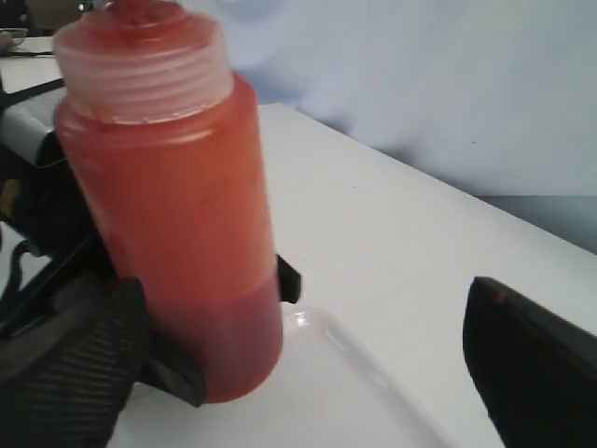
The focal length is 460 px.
Prompt: Work out how far left or right the bottle near (156, 116) is from the claw. Report lengths in cm.
Response: left 4.3

Prompt: please estimate depth for the bottle near (156, 116)
Report lengths in cm.
Response: 13.7

Prompt: What vertical offset, in the gripper frame, lies between the bottle near (156, 116) and the gripper's approach axis in cm?
Response: up 5.0

